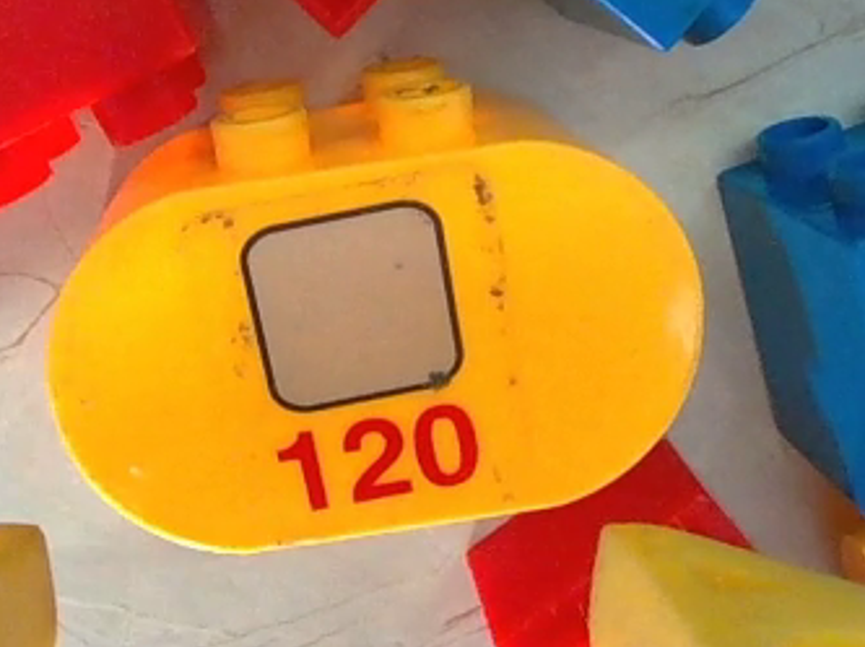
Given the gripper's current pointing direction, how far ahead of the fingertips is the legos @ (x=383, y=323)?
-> 1.3 centimetres.
